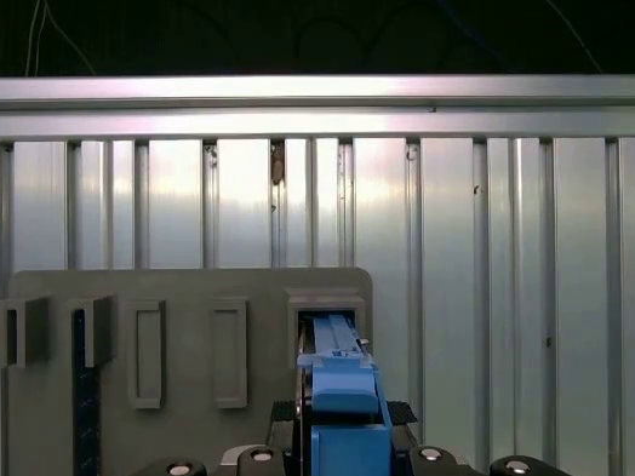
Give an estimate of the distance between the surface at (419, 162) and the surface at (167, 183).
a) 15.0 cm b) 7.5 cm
a)

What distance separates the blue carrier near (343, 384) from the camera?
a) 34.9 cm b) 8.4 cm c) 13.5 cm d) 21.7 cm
c)

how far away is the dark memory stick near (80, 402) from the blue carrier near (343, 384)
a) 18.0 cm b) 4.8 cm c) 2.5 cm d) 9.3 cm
a)

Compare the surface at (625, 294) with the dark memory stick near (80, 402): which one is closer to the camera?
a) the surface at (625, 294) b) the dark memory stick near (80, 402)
b)

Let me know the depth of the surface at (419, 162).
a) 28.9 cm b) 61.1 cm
a)

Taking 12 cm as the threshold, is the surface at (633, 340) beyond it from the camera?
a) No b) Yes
b)

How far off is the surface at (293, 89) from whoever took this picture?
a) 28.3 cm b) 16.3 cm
a)

